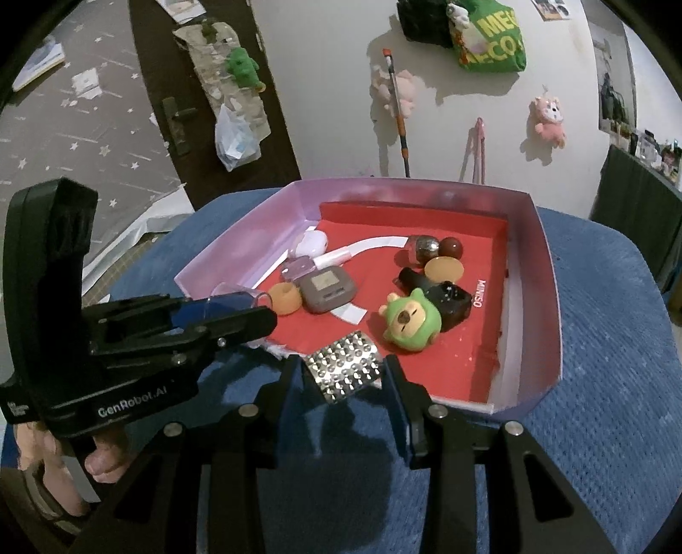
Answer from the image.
<question>What's the camera's distance to the point at x=524, y=381?</question>
<answer>0.130 m, roughly.</answer>
<question>At which pixel can you see the studded silver cylinder, and how far away, in meters?</question>
<answer>x=346, y=373, 0.090 m</answer>
<question>How far is the point at x=210, y=289 to the point at x=406, y=233?</question>
<answer>I get 0.225 m.</answer>
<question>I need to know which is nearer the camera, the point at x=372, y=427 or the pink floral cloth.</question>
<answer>I don't see a pink floral cloth.</answer>
